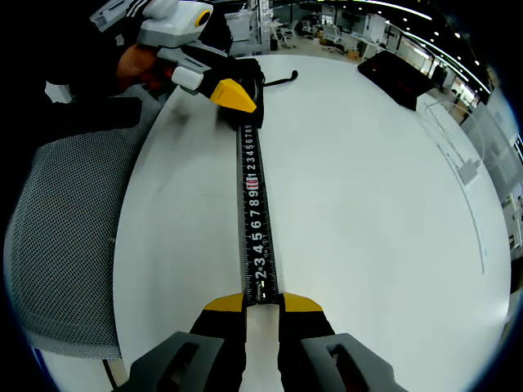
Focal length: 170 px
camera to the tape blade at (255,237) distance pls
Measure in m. 0.13 m
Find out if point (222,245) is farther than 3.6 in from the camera yep
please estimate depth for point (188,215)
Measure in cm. 16 cm
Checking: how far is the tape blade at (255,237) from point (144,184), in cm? 16 cm
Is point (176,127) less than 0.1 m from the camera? nope
